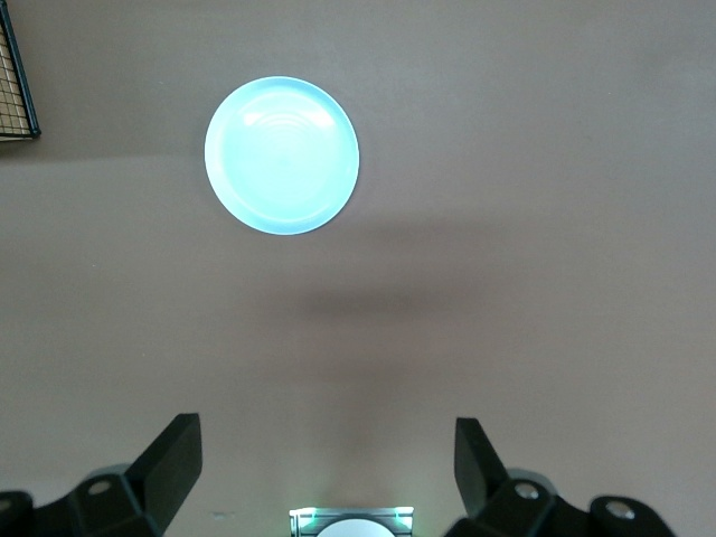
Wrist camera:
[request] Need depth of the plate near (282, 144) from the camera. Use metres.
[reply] 0.530
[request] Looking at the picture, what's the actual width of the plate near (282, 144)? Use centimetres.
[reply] 18.6
